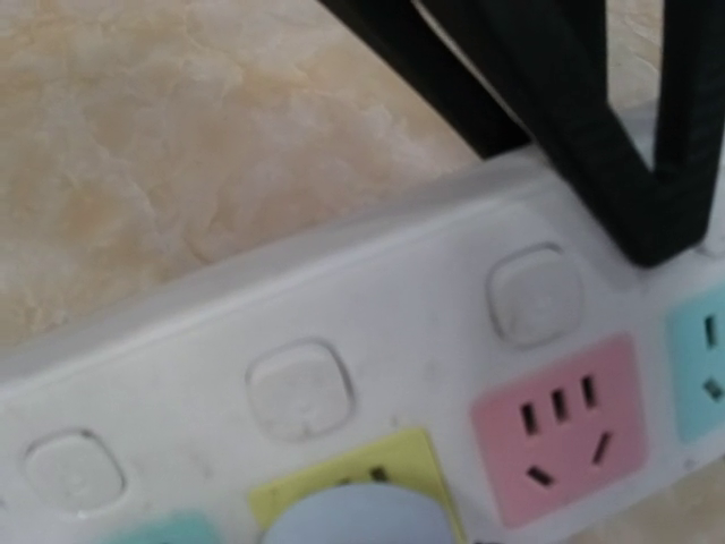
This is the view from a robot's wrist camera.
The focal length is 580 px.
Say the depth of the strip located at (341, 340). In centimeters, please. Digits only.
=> 9.1
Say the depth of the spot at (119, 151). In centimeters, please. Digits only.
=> 23.9
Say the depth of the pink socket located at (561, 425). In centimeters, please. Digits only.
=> 10.3
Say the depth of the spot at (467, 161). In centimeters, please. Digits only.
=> 26.8
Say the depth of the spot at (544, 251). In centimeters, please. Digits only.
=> 9.3
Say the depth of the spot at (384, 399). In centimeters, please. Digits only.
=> 9.5
